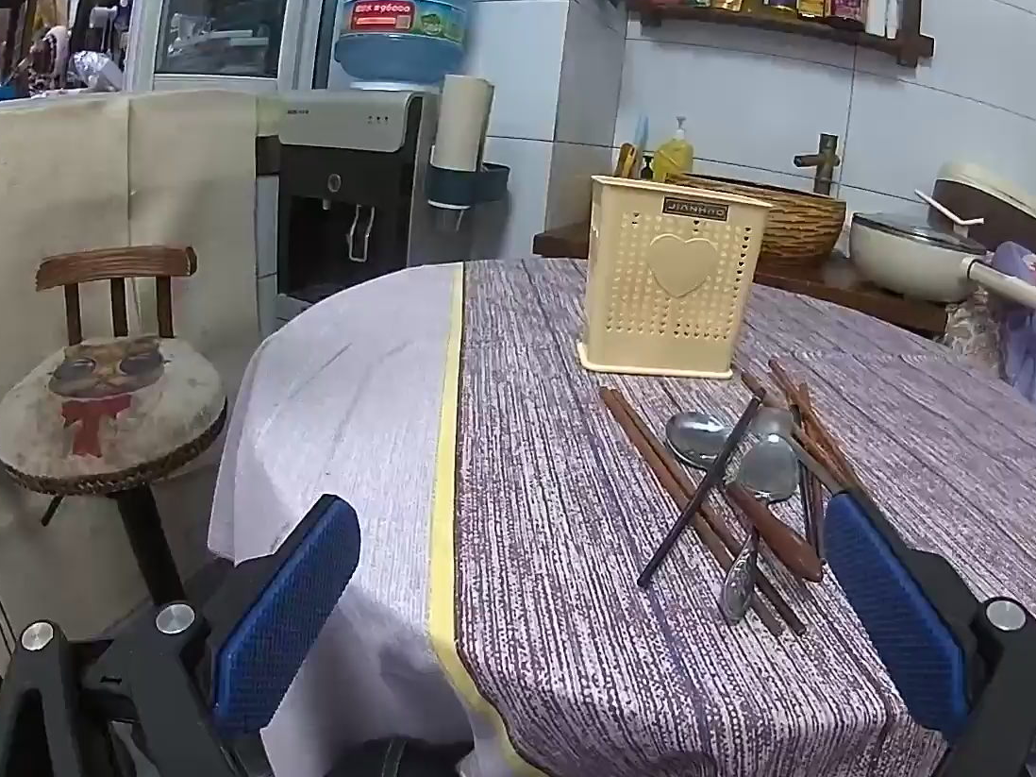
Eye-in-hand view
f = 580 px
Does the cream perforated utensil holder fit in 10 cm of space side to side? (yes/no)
no
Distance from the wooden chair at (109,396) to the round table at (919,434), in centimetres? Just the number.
81.3
